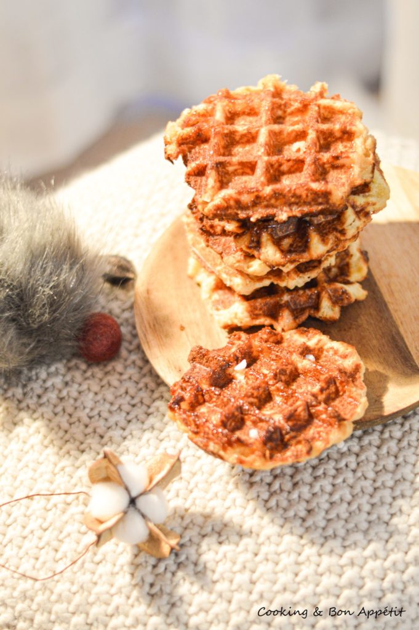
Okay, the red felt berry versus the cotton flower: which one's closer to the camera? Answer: the cotton flower
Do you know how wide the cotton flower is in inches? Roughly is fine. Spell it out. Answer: two inches
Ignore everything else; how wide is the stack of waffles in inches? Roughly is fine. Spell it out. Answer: four inches
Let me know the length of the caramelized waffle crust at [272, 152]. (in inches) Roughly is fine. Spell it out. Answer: four inches
